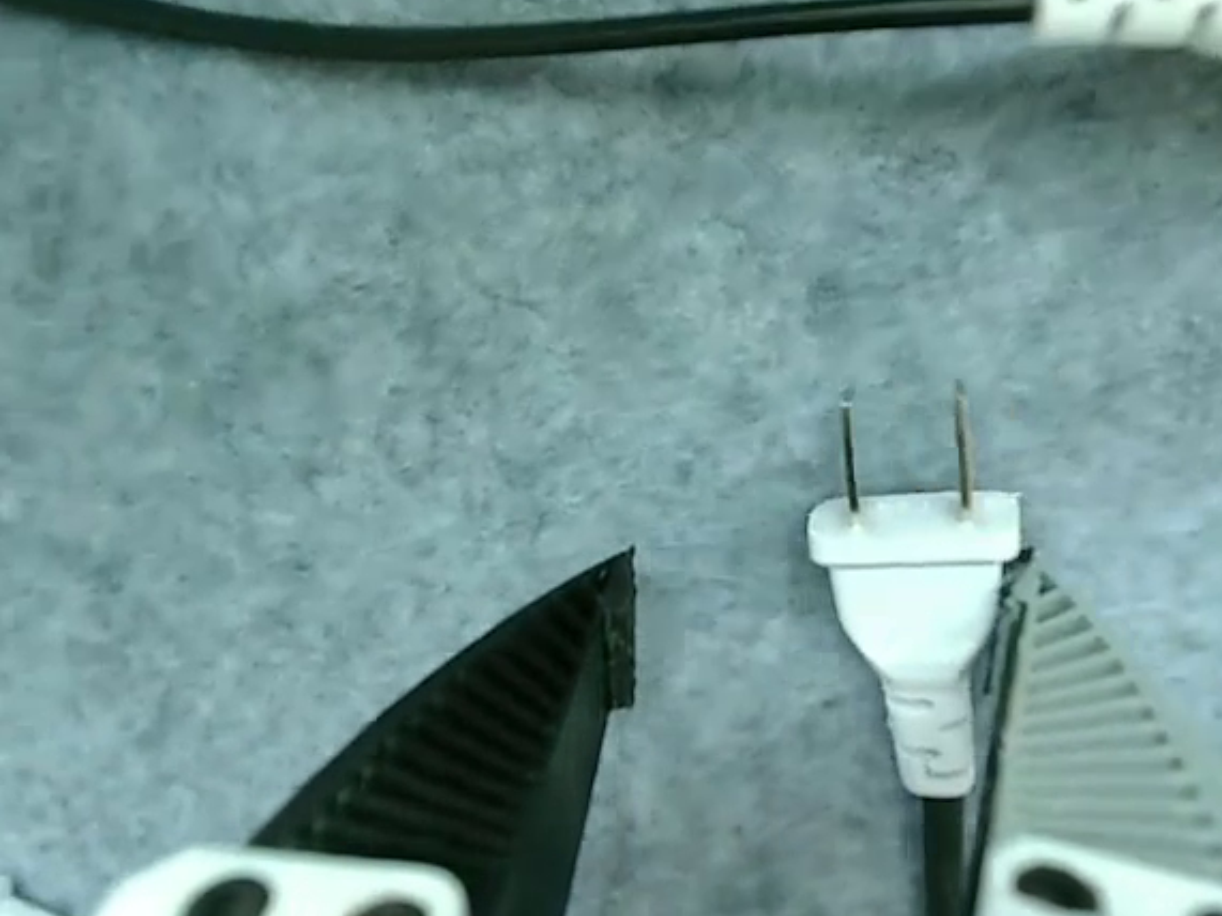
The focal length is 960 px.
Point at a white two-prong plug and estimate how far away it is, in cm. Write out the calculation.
Pixel: (910, 559)
Opposite edges: (829, 570), (995, 603)
Apparent size = sqrt((995 - 829)**2 + (603 - 570)**2) = 169 px
Actual size ~ 2.0 cm
Depth = focal length * actual size / apparent size = 960 * 2.0 / 169 = 11.4 cm
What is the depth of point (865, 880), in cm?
13.8
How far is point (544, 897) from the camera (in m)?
0.091
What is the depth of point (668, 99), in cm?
11.6
